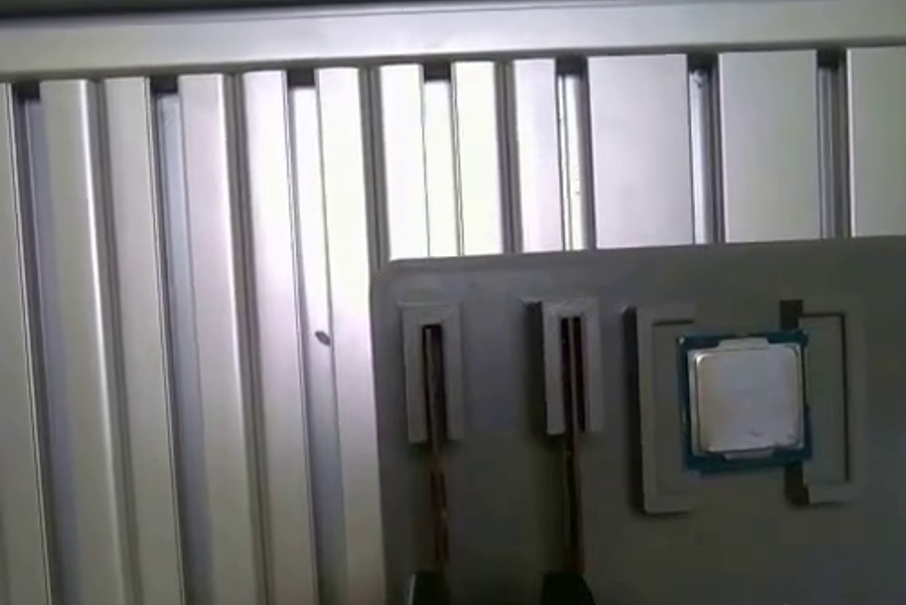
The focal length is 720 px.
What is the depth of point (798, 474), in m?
0.204
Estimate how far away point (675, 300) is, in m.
0.204
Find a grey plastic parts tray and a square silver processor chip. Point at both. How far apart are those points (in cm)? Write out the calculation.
Grey plastic parts tray: pixel (805, 560), depth: about 21.1 cm
Square silver processor chip: pixel (746, 381), depth: about 19.7 cm
Difference across the image: about 5.9 cm
Depth difference = 21.1 - 19.7 = 1.4 cm
Straight-line distance = sqrt(difference across the image^2 + depth difference^2) = sqrt(5.9^2 + 1.4^2) = 6.1 cm
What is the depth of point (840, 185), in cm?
21.5
